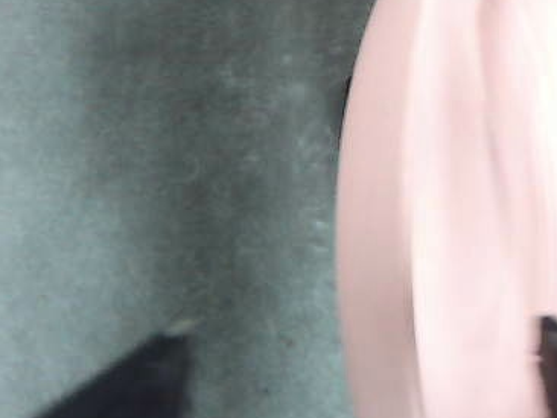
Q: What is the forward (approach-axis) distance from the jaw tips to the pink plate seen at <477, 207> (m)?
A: 0.101m
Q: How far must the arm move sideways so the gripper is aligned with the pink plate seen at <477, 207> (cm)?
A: Right: 3.6cm
